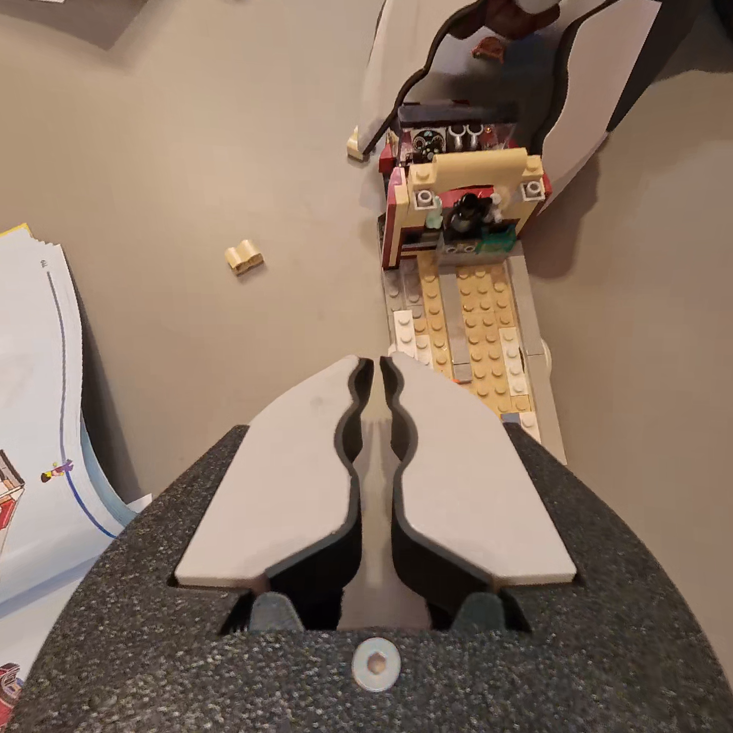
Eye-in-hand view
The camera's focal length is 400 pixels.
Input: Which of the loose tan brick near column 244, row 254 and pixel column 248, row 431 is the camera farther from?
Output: The loose tan brick near column 244, row 254.
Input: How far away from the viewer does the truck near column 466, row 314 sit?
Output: Roughly 7.2 inches.
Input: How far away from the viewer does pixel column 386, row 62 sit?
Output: Roughly 6.8 inches.
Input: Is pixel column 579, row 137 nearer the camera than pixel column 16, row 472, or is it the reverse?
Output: Pixel column 16, row 472.
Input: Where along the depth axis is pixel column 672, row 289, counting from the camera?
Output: Roughly 8.3 inches.
